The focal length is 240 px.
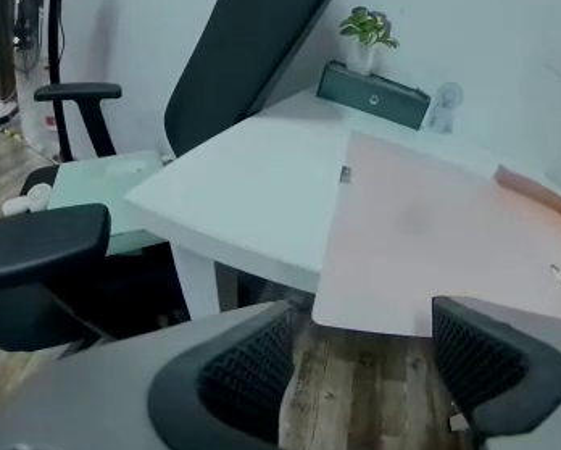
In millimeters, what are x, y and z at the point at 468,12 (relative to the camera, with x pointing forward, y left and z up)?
(324, -415, 513)

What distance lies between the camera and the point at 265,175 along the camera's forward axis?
0.697ft

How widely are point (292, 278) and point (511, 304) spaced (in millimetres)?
135

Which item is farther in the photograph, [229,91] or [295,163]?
[229,91]

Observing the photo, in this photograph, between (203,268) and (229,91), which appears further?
(229,91)

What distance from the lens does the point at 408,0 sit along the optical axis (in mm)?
372

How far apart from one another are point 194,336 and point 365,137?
342 mm

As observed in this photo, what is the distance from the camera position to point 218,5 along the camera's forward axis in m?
0.483

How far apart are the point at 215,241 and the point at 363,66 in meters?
0.481

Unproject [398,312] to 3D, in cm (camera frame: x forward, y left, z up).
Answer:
(10.6, -5.4, -4.4)

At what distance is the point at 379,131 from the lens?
14.72 inches

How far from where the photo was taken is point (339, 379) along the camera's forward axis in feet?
2.490

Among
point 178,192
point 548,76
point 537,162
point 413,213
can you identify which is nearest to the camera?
point 413,213

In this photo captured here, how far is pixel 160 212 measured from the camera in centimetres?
16.1

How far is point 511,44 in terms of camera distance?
315 mm

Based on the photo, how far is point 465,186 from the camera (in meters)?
0.208

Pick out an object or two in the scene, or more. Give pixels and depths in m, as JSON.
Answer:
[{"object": "box", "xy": [442, 233], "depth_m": 0.135}]

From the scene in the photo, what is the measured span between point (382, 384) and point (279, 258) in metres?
0.867
